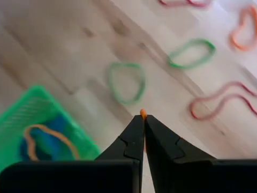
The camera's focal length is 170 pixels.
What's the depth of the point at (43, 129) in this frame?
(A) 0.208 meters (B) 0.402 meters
A
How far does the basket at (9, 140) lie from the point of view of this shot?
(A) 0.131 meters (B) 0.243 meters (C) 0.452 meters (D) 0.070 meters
B
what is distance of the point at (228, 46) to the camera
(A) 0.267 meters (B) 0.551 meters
A
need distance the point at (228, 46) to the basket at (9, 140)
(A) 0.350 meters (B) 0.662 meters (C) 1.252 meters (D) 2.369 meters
A
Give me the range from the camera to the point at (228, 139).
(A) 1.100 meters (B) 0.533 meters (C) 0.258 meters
C
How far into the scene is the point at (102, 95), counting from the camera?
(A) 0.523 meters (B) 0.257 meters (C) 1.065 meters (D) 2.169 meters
B
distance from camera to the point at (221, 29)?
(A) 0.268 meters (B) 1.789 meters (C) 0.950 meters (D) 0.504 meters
A
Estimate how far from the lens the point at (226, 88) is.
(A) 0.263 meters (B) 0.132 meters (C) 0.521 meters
A
